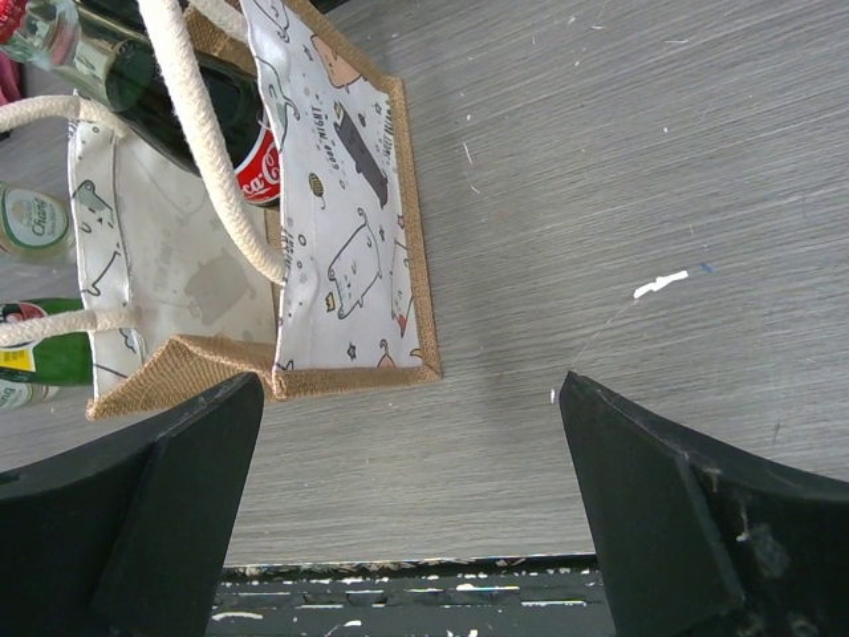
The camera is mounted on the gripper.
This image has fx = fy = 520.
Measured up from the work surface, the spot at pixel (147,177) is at 103 millimeters.
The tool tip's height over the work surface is 200 millimeters.
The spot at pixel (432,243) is 0 millimeters above the work surface.
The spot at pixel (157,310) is 113 millimeters above the work surface.
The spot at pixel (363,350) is 89 millimeters above the work surface.
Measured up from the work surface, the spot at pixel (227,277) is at 49 millimeters.
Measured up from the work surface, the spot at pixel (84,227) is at 145 millimeters.
